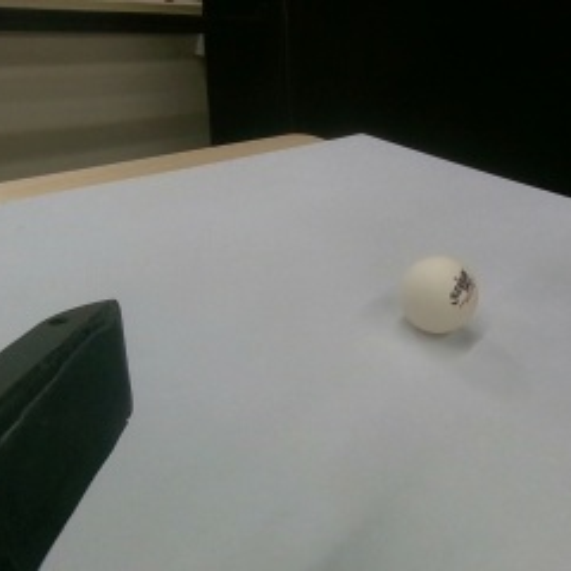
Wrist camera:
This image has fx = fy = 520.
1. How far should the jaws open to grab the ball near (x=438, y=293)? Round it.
4 cm
